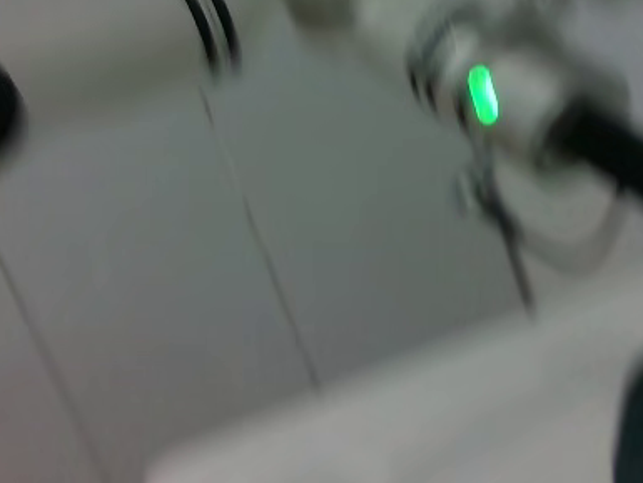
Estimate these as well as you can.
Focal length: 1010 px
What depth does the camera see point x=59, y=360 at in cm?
142
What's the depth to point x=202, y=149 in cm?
140
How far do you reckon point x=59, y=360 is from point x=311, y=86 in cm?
51
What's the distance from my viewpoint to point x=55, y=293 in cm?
141
